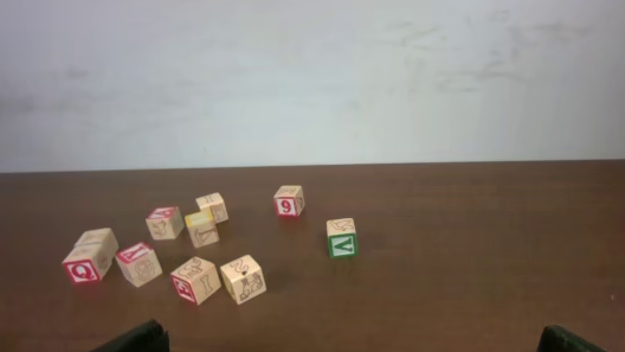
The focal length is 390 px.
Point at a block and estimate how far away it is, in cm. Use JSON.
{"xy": [242, 275], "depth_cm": 35.4}
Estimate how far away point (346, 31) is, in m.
0.541
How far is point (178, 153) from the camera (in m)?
0.674
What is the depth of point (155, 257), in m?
0.406
